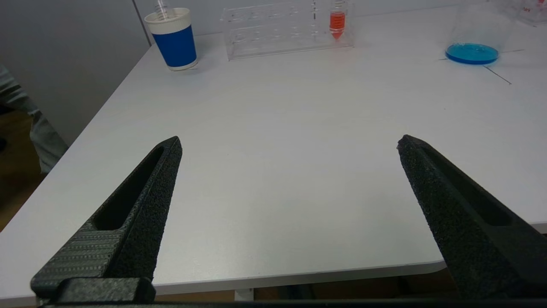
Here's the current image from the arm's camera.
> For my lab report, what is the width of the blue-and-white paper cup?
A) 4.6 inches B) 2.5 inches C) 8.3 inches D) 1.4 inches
B
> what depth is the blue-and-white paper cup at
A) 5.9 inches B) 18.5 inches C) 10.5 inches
B
